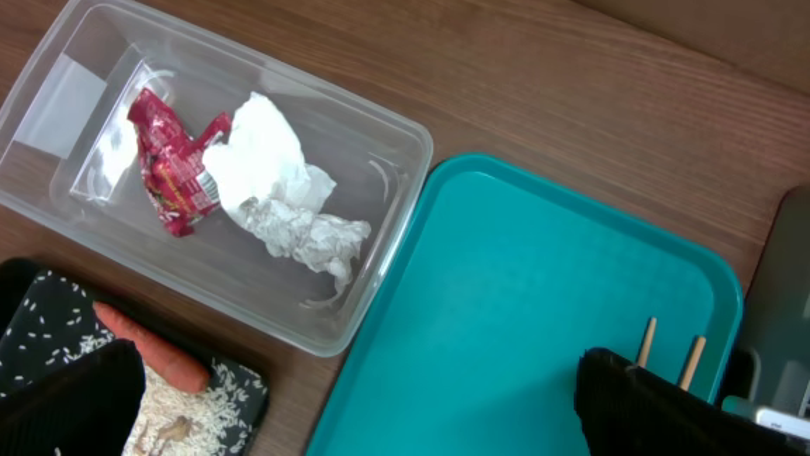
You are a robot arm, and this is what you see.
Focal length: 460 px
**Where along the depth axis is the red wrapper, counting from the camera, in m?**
0.408

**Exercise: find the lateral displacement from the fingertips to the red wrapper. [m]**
left by 0.163

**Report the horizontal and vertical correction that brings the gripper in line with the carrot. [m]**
left by 0.161 and down by 0.231

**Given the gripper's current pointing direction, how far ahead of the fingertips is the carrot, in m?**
0.224

